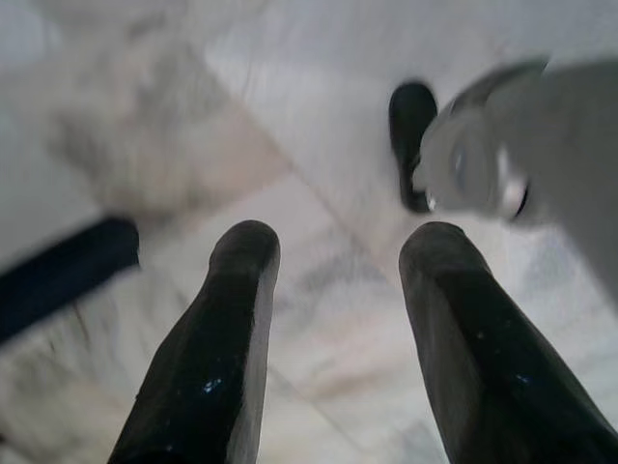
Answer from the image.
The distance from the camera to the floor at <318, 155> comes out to 56.2 cm.
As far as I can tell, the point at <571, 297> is 59.0 cm from the camera.
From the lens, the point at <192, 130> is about 56.5 cm away.
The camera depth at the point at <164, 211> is 60.8 cm.
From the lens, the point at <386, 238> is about 59.4 cm away.
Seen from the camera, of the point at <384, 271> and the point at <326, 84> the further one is the point at <384, 271>.
